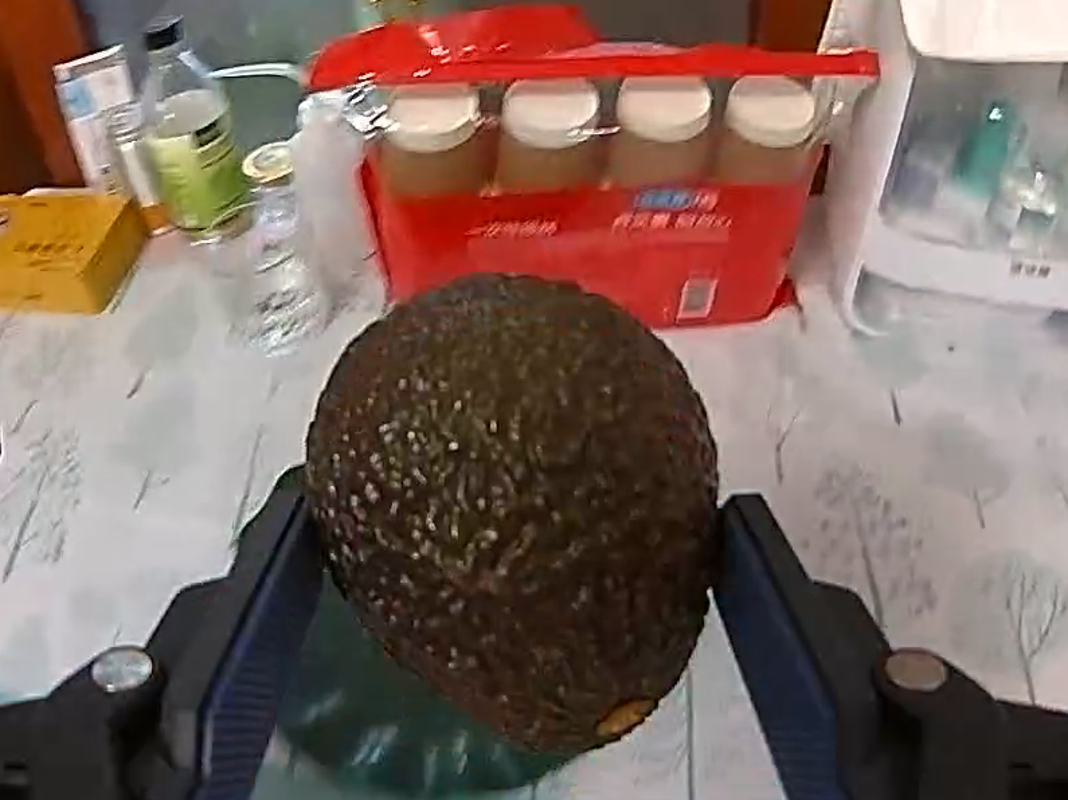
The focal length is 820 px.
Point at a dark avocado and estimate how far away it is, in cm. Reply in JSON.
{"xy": [509, 450], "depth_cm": 10.0}
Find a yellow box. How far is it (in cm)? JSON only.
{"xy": [61, 250], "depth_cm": 61.1}
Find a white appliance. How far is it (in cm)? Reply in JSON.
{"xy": [1017, 165], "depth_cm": 46.3}
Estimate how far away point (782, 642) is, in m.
0.084
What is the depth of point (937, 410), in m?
0.519
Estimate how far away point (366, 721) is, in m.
0.383
